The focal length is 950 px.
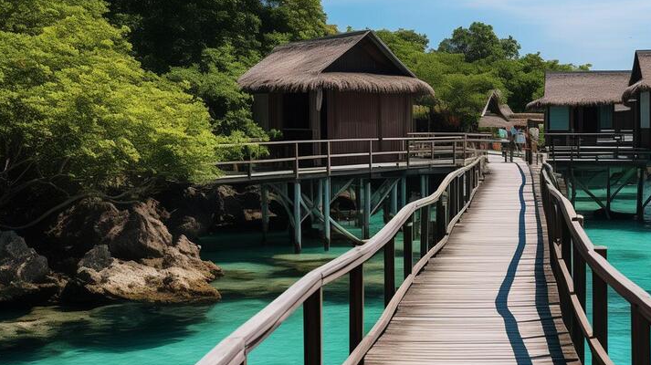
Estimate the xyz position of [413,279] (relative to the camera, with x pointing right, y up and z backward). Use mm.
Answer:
(1001, -1100, -10658)

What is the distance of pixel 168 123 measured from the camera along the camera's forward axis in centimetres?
2047

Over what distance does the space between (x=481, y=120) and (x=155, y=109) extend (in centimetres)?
3396

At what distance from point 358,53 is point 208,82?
4.78 m

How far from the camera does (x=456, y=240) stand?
577 inches

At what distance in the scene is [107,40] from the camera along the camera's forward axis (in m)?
22.1

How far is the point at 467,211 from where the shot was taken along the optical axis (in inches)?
755

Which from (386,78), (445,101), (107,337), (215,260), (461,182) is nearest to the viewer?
(107,337)

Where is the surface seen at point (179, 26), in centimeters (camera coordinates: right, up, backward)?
(-473, 515, -3257)

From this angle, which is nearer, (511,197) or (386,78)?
(511,197)

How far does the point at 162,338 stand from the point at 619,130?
25858mm

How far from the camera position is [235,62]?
3247 centimetres

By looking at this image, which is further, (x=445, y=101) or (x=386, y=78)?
(x=445, y=101)

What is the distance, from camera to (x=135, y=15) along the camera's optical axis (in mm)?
31989

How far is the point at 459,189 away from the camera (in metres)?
20.1

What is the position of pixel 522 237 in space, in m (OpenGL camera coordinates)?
(3.15, -0.88, -14.83)

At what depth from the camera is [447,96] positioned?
5426 cm

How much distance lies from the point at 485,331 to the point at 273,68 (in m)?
22.2

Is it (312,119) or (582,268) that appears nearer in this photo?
(582,268)

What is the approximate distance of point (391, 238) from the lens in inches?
321

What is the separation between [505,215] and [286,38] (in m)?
18.6

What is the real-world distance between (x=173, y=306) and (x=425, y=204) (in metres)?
9.17

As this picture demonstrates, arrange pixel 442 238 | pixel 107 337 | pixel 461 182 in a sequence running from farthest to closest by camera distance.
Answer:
1. pixel 461 182
2. pixel 107 337
3. pixel 442 238
